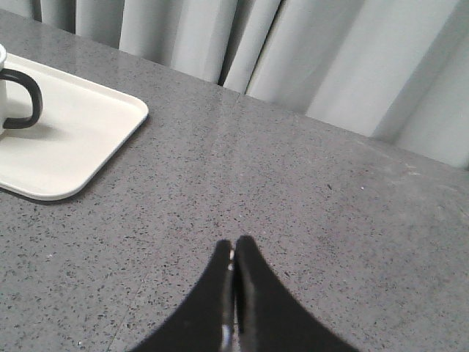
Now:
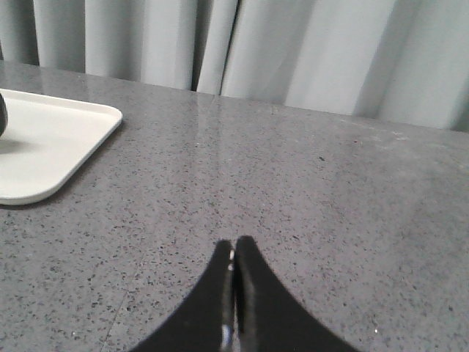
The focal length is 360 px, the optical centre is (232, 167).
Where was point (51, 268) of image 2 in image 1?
[67, 273]
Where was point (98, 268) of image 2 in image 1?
[107, 279]
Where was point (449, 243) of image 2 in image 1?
[427, 301]
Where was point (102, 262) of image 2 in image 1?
[112, 274]
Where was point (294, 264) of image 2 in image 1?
hidden
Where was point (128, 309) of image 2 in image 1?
[128, 326]
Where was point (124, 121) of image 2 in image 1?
[149, 115]
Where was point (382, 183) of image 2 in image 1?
[381, 224]
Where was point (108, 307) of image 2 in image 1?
[112, 321]
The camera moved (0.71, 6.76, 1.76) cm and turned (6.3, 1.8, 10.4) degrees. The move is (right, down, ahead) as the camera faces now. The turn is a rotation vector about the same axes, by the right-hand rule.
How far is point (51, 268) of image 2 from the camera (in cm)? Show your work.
In image 1: (67, 273)
Lens distortion: small
Without the rotation = (67, 273) rotated by (-6.3, -1.8, -10.4) degrees = (72, 351)
Parallax in y = 351 − 268 = 83 px
Pixels from centre = 351 − 167 = 184 px
Depth = (focal length × move down − pixels from centre × move ahead) ÷ parallax = (360 × 6.76 − 184 × 1.76) ÷ 83 = (2433.6 − 323.84) ÷ 83 = 2109.76 ÷ 83 = 25.4 cm
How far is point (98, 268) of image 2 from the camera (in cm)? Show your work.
In image 1: (107, 279)
Lens distortion: small
Without the rotation = (107, 279) rotated by (-6.3, -1.8, -10.4) degrees = (116, 349)
Parallax in y = 349 − 268 = 81 px
Pixels from centre = 349 − 167 = 182 px
Depth = (focal length × move down − pixels from centre × move ahead) ÷ parallax = (360 × 6.76 − 182 × 1.76) ÷ 81 = (2433.6 − 320.32) ÷ 81 = 2113.28 ÷ 81 = 26.1 cm
